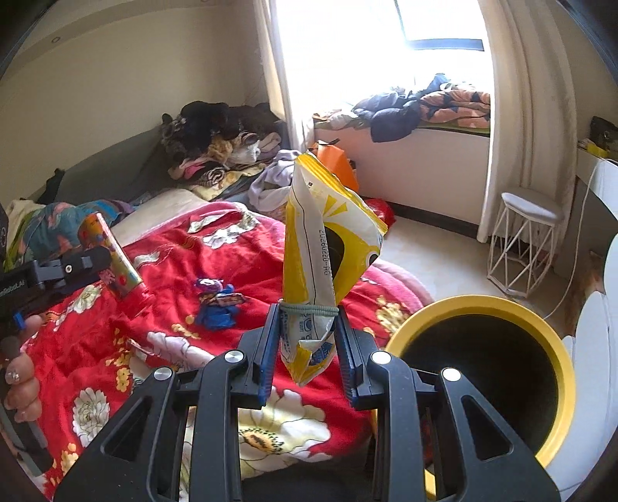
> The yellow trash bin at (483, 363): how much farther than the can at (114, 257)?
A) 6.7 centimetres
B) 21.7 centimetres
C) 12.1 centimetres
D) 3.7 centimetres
C)
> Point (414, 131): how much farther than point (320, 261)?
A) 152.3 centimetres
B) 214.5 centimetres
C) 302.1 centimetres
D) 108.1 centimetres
D)
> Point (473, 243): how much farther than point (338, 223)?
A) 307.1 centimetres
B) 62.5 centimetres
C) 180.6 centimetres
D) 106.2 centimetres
D)
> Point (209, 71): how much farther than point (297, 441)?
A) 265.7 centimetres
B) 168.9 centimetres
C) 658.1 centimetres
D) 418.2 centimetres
B)
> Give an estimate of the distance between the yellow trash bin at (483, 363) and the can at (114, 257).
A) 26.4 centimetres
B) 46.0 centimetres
B)
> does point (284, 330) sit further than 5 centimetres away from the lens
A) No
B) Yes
B)
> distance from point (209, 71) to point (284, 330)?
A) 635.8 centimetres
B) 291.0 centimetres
B)
